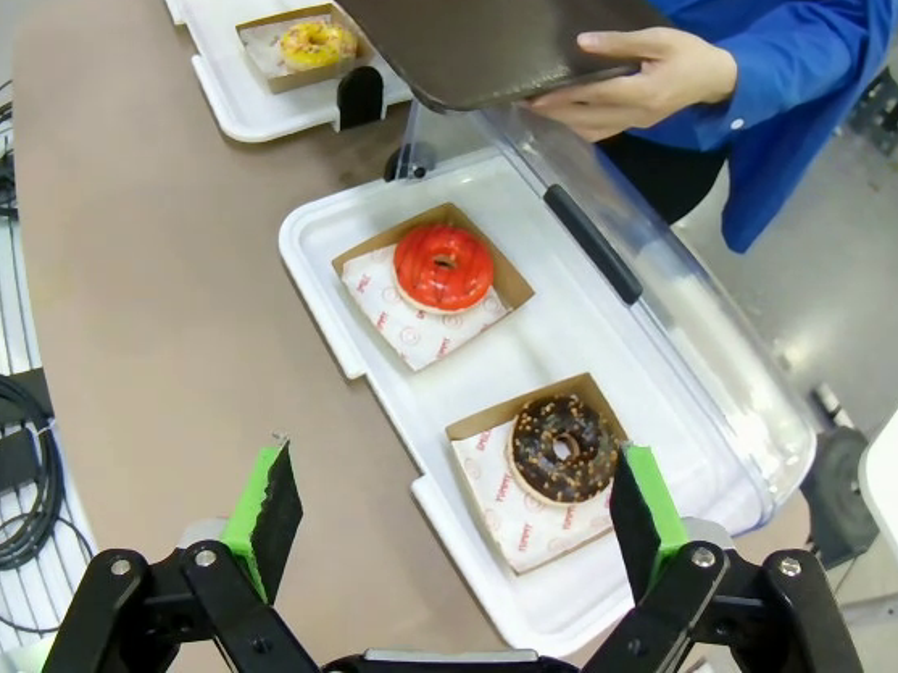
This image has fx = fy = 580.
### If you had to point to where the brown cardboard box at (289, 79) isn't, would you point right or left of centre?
right

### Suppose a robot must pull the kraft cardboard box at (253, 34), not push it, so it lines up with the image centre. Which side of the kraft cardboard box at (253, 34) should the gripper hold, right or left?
right

